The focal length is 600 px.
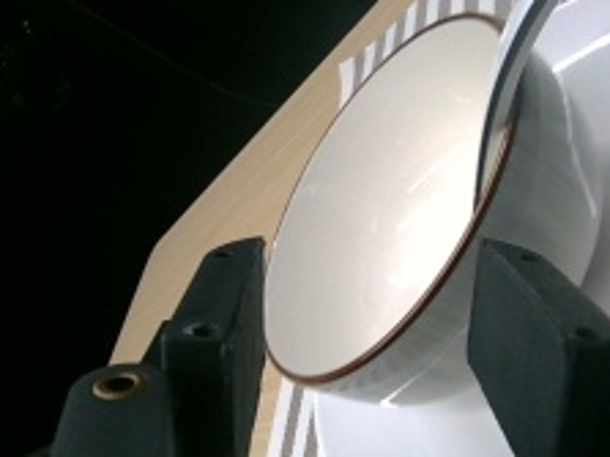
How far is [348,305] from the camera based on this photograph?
0.672 ft

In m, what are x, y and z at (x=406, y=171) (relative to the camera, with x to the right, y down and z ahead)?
(0.037, -0.021, 0.216)

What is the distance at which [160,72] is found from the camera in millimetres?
1632

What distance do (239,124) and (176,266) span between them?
1.110 meters

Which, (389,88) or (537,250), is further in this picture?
(389,88)

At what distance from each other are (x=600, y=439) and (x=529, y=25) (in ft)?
0.246

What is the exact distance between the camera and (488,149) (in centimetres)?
13.0

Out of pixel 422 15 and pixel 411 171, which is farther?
pixel 422 15

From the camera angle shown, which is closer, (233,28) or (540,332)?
(540,332)

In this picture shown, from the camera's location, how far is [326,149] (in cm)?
22.5

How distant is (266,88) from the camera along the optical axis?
67.97 inches

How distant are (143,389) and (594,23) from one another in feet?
0.672

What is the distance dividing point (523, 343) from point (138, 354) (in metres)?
0.636

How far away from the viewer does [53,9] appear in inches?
58.29

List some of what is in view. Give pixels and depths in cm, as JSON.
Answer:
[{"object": "bowl", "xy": [376, 228], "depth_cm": 21.8}]

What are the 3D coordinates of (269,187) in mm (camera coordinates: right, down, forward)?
(-30, -35, 507)

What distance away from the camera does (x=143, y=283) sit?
820 millimetres

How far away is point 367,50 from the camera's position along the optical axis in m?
0.445
